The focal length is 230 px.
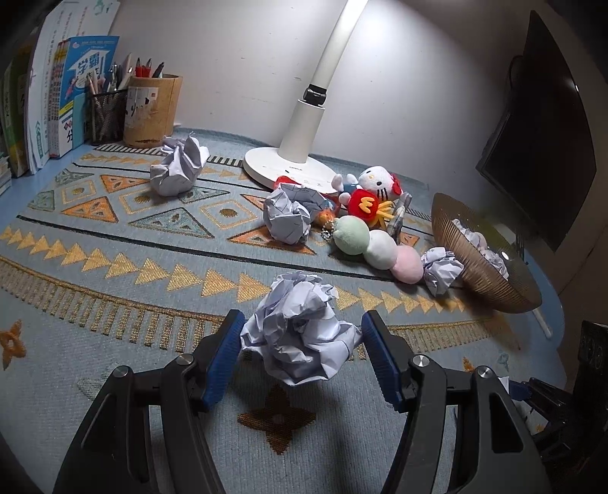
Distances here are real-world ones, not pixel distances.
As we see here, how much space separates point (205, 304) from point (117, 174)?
0.23 m

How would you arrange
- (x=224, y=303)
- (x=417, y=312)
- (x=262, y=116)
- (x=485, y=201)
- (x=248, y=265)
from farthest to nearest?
(x=485, y=201) → (x=262, y=116) → (x=417, y=312) → (x=248, y=265) → (x=224, y=303)

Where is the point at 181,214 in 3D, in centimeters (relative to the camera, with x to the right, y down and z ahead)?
(-12.0, -3.9, 20.8)

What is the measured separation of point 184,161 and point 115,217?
0.09 m

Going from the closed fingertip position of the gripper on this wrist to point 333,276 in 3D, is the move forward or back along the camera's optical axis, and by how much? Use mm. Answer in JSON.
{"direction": "forward", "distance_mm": 86}

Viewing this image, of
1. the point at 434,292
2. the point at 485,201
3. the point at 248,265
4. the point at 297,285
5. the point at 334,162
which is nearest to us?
the point at 297,285

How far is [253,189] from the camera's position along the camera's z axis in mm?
287

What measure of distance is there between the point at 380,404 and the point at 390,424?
18mm

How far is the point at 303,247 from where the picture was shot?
0.762 ft

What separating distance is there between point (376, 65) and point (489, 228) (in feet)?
1.31

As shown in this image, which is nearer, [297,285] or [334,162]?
[297,285]

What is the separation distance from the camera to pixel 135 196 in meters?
0.20

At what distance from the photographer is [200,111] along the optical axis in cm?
34.4

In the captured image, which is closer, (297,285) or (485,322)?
(297,285)

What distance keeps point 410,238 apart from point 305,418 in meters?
0.31

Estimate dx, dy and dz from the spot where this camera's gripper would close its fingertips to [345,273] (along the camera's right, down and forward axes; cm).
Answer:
(4.4, -1.6, 9.6)

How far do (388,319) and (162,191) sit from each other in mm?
257

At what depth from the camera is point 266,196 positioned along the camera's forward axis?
0.28m

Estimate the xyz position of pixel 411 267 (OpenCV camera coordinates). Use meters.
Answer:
(0.119, 0.015, 0.234)

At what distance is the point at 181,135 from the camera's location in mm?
353

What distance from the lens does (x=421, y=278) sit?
0.26 metres

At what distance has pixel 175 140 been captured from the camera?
210 millimetres

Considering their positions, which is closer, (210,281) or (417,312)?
(210,281)

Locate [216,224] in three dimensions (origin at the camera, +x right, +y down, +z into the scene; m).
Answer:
(-0.083, -0.028, 0.215)

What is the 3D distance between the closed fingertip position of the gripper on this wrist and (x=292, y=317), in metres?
0.04

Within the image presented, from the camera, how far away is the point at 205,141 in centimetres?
36.0

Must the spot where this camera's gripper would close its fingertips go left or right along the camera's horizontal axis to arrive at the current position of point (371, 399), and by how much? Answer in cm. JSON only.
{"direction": "right", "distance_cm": 4.9}
